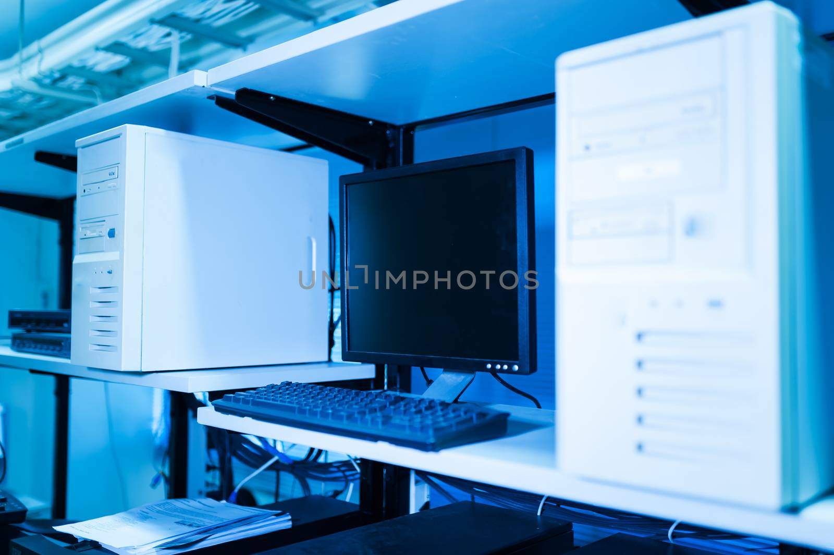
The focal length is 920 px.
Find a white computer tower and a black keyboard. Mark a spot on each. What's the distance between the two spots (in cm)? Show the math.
White computer tower: at (197, 253), depth ≈ 155.1 cm
Black keyboard: at (368, 414), depth ≈ 121.8 cm
Difference in the image plane ≈ 37.7 cm
Depth difference = 155.1 - 121.8 = 33.3 cm
Straight-line distance = √(difference in the image plane² + depth difference²) = √(37.7² + 33.3²) = 50.3 cm
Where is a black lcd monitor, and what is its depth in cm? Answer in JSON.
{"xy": [441, 264], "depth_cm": 144.2}
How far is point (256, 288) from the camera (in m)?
1.631
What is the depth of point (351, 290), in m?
1.569
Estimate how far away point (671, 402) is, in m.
0.948
